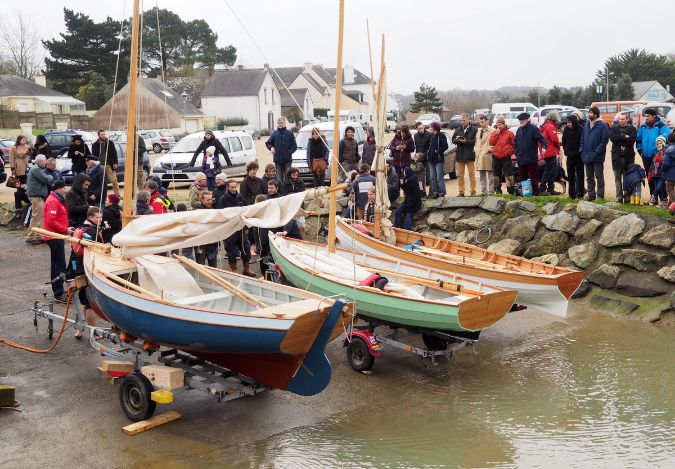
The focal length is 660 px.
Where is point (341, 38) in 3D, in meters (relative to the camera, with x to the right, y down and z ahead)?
(0.06, -3.29, 11.10)

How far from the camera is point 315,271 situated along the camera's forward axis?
32.7ft

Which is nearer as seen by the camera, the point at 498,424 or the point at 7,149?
the point at 498,424

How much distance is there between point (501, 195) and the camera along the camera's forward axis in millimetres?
15078

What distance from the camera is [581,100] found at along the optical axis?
58.6 metres

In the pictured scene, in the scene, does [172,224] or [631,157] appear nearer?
[172,224]

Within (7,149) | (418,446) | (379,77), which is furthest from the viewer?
(7,149)

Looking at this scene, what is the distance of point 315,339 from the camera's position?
7289 mm

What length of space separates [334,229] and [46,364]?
4863 mm

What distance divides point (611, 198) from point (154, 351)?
10.8 meters

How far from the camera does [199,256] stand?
13164 mm

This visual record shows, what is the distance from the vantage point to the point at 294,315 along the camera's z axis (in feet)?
22.9

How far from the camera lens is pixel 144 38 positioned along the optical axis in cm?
6556

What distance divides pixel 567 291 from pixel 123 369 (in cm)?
623

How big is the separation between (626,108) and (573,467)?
33507mm

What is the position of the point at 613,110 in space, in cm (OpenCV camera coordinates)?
(1541, -693, 3694)

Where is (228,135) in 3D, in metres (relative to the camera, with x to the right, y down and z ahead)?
(-3.65, -3.30, 22.08)

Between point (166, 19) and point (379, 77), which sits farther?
point (166, 19)

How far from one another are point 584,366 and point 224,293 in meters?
5.13

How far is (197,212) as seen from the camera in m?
8.68

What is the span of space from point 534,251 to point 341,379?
20.3 feet

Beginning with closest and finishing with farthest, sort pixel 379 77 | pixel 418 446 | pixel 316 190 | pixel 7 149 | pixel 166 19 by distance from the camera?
pixel 418 446 < pixel 316 190 < pixel 379 77 < pixel 7 149 < pixel 166 19

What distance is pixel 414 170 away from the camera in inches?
602
